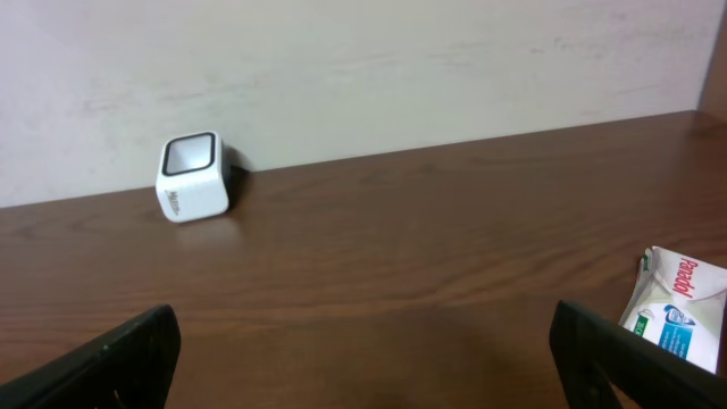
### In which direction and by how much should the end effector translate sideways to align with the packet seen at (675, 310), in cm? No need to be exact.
Roughly 21 cm to the right for the packet seen at (675, 310).

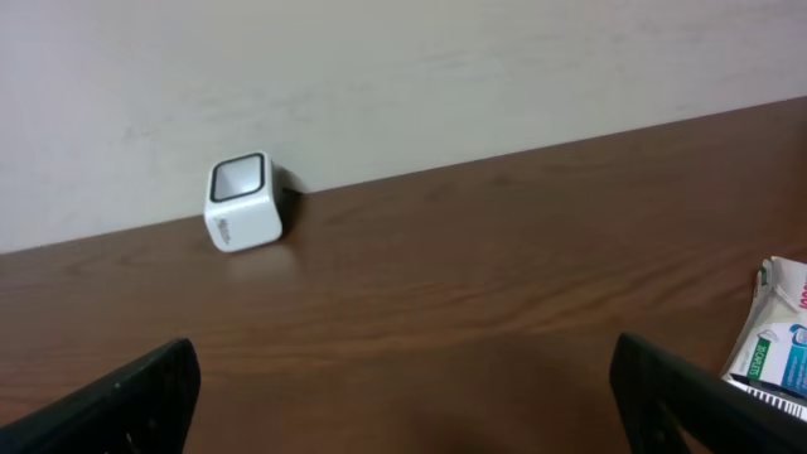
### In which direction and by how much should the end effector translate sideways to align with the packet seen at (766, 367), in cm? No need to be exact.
Roughly 20 cm to the right for the packet seen at (766, 367).

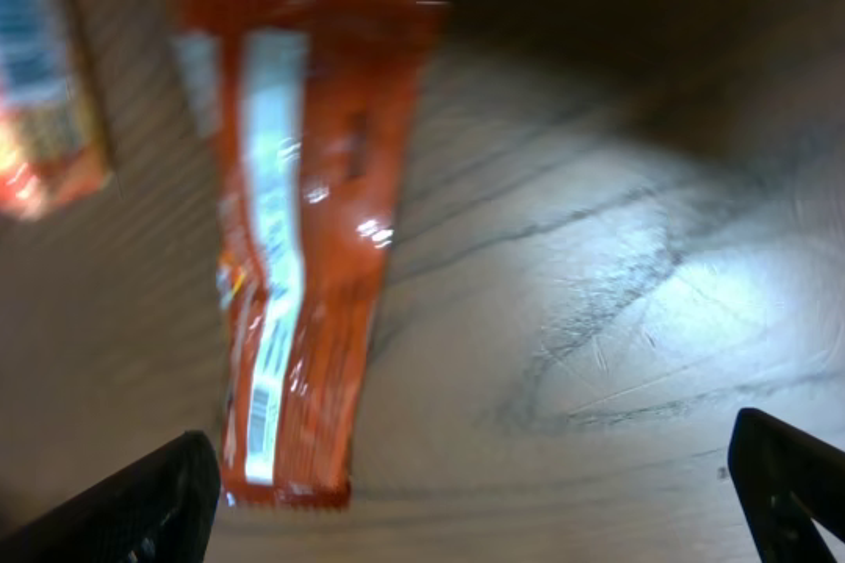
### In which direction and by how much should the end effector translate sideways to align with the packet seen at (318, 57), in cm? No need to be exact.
Roughly 3 cm to the left for the packet seen at (318, 57).

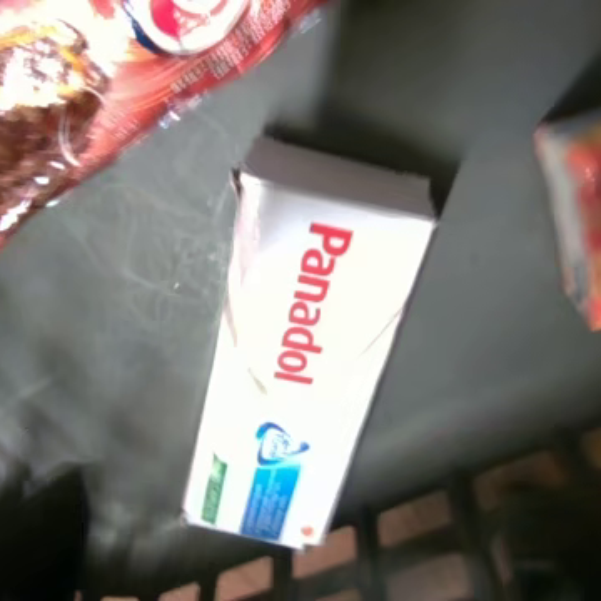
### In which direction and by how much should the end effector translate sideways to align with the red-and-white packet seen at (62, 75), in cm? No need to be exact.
Roughly 5 cm to the left for the red-and-white packet seen at (62, 75).

